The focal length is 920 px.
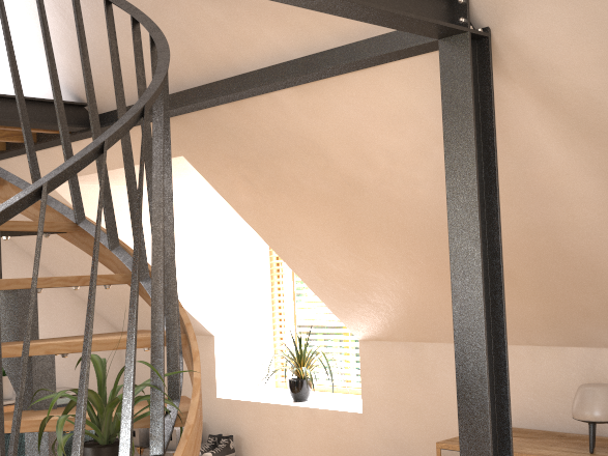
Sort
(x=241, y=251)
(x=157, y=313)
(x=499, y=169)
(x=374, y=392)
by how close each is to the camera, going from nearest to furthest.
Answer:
(x=157, y=313), (x=499, y=169), (x=374, y=392), (x=241, y=251)

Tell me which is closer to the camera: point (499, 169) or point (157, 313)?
point (157, 313)

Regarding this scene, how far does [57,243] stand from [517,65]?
4.31 meters

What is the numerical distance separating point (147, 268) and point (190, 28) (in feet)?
3.77

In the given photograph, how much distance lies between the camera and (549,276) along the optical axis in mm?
4380

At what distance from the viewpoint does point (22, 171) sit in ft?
19.7

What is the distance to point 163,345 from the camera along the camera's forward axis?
2.77 metres

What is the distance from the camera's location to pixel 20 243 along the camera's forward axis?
7.09 meters

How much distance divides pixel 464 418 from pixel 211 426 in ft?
13.1

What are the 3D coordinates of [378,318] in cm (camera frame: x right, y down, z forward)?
(45, 54, 550)

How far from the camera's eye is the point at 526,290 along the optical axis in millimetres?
4565

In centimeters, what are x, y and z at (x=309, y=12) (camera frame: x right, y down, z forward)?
(2, -85, 364)

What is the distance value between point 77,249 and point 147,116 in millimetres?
3384

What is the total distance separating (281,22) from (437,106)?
725 mm

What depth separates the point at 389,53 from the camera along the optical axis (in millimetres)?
3478

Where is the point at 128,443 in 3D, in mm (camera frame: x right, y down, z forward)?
(-484, 594, 2521)

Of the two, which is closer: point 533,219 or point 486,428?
point 486,428

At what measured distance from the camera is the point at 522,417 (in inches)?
197

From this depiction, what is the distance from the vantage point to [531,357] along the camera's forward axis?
16.3ft

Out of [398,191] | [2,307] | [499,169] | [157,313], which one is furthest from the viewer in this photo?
[398,191]

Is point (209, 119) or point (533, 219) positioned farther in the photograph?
point (209, 119)

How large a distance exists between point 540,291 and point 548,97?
4.44ft

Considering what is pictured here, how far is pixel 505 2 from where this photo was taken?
3184 millimetres
